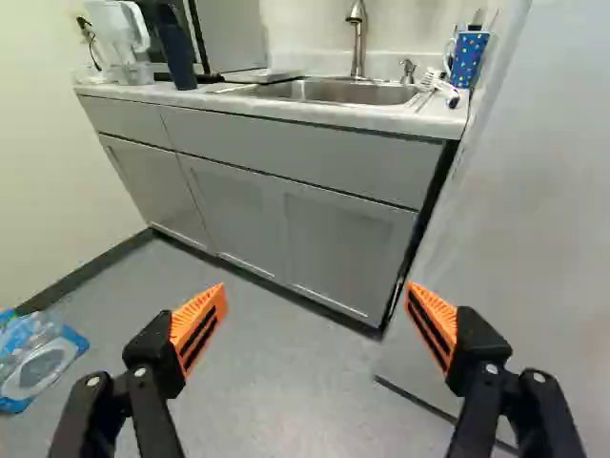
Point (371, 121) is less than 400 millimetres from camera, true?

no

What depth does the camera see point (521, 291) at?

I'd estimate 390 millimetres.

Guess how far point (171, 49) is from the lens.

Looks like 657 millimetres.

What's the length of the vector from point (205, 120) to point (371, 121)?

About 514 millimetres apart.

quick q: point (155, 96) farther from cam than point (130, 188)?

no

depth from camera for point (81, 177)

Estimated at 1069 millimetres.

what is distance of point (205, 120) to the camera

Point (205, 120) sits about 693 millimetres away.

